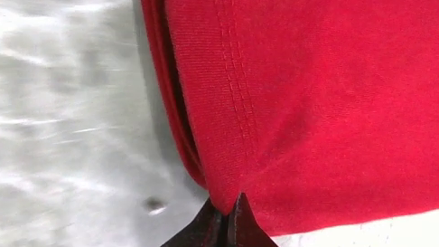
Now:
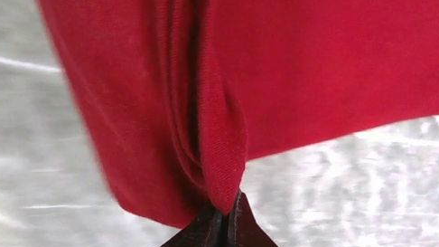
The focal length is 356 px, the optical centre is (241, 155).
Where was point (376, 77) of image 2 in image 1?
out of view
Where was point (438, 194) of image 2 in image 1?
out of view
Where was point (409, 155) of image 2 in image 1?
out of view
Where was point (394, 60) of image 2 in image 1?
out of view
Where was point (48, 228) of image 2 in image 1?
hidden
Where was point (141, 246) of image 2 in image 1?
out of view
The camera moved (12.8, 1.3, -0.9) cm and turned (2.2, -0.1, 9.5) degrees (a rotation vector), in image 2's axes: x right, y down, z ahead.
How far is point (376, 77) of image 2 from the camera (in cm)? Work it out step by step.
Match in image 1: out of view, so can't triangulate
Estimated depth ≈ 21.7 cm
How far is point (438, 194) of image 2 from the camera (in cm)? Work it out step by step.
Match in image 1: out of view, so can't triangulate
Estimated depth ≈ 30.5 cm
